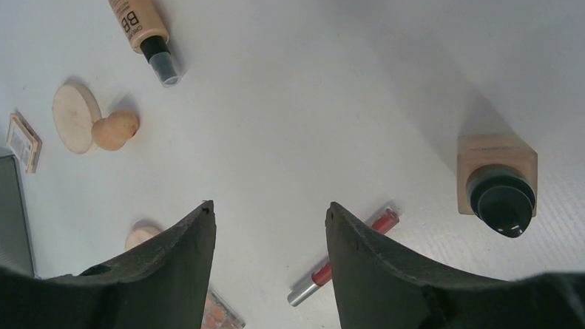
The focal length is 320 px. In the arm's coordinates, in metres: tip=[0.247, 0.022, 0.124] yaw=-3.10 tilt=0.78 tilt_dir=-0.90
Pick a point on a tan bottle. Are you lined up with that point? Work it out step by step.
Tan bottle: at (496, 159)
Going straight down, the gripper lands at: (347, 154)
Offset right in the image: about 0.089 m
Offset up in the image: about 0.023 m
Image right, in the arm's axes = (cos(yaw), sin(yaw)) = (cos(-3.10), sin(-3.10)) = (-0.999, -0.042)
Image up, in the arm's axes = (-sin(yaw), cos(yaw)) = (0.042, -0.999)
Move = offset right * image right + offset up * image up = 0.089 * (-0.999, -0.042) + 0.023 * (0.042, -0.999) = (-0.088, -0.027) m
New position = tip + move = (0.247, 0.022) + (-0.088, -0.027) = (0.159, -0.005) m
Length of the move = sqrt((-0.088)^2 + (-0.027)^2) = 0.092 m
Lined up (within 0.02 m)? 0.092 >= 0.02, so no
